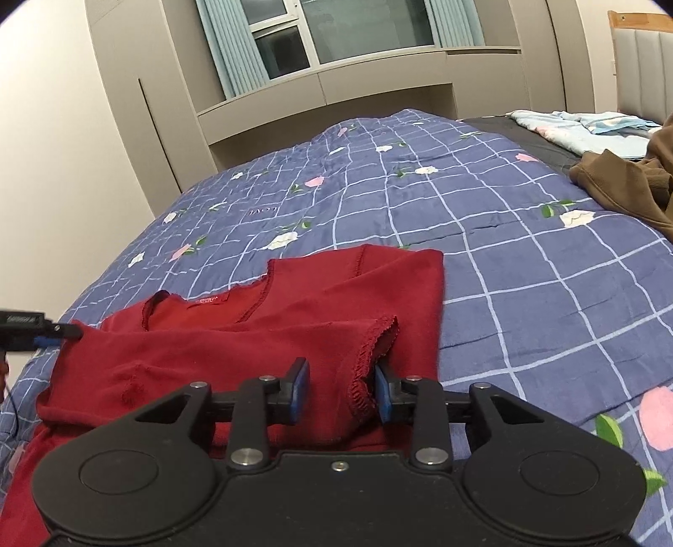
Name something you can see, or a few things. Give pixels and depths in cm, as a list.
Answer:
- bed (526,261): 22.9 cm

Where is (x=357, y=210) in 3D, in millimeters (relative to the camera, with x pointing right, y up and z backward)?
(22, 101, -399)

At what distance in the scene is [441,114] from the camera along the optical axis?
1.475 m

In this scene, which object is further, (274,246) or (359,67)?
(359,67)

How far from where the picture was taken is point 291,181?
676mm

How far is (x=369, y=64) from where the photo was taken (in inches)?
50.06

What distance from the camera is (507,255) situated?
243 mm

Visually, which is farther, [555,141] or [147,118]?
[147,118]

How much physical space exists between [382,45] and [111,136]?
1911 millimetres

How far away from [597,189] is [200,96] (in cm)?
192.0

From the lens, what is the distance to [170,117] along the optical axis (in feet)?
4.549

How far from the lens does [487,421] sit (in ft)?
0.222

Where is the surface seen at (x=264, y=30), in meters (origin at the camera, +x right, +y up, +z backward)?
(-0.528, 1.791, -1.577)

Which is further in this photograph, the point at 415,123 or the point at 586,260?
the point at 415,123

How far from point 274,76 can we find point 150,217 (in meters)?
1.270

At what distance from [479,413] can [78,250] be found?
167.3cm

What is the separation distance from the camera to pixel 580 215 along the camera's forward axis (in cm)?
25.5

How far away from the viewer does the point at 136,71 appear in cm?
118.7
